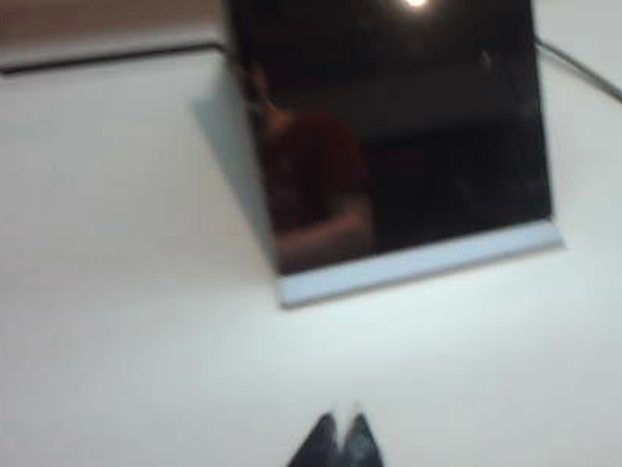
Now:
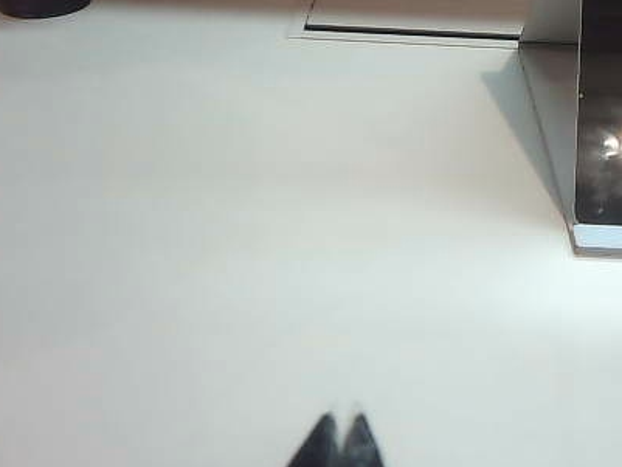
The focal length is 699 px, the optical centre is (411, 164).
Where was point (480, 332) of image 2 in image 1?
[203, 416]
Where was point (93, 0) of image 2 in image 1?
out of view
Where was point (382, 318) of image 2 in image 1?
[117, 428]
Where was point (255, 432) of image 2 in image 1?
out of view
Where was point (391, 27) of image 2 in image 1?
[90, 51]
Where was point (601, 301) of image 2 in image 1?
[302, 350]
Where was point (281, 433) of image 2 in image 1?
out of view
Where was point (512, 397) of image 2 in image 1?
out of view
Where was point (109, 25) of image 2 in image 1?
out of view
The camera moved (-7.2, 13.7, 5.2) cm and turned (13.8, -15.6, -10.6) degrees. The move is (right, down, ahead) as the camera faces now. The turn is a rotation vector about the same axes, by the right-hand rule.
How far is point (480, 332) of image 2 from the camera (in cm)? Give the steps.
In image 1: (203, 416)
Lens distortion: small
Without the rotation = (203, 416) rotated by (-13.8, 15.6, 10.6) degrees = (326, 578)
Parallax in y = 578 - 332 = 246 px
Pixels from centre = 578 - 164 = 414 px
Depth = (focal length × move down - pixels from centre × move ahead) / parallax = (699 × 13.7 - 414 × 5.2) / 246 = (9576.3 - 2152.8) / 246 = 7423.5 / 246 = 30.2 cm
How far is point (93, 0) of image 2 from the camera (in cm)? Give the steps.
In image 1: out of view, so can't triangulate
Estimated depth ≈ 59.5 cm
